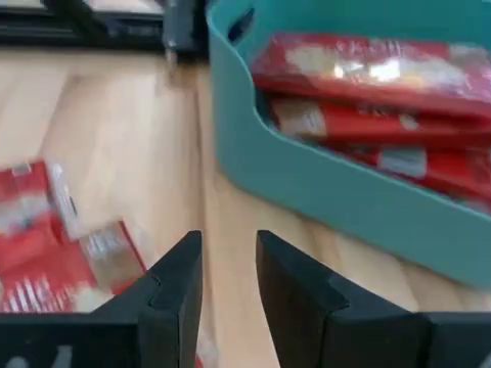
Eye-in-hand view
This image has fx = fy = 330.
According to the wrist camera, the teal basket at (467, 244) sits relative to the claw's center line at 41 millimeters down.
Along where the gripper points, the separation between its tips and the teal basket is 68 millimeters.
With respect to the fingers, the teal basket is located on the right.
